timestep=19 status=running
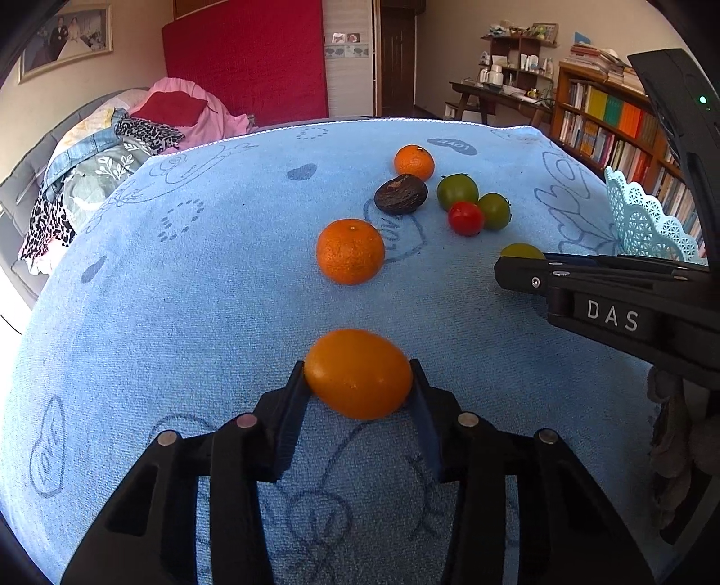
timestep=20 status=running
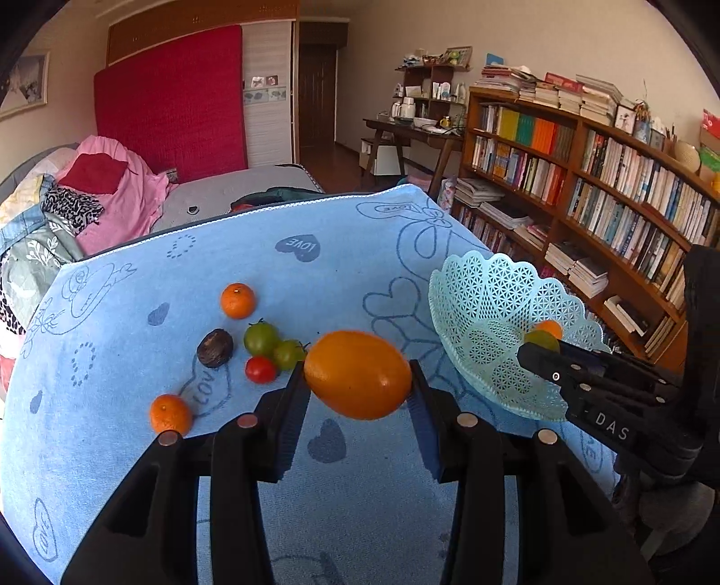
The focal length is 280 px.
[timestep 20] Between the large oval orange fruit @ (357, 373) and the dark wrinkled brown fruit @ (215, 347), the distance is 18.6 cm.
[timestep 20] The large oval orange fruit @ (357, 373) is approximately 4.3 cm in width.
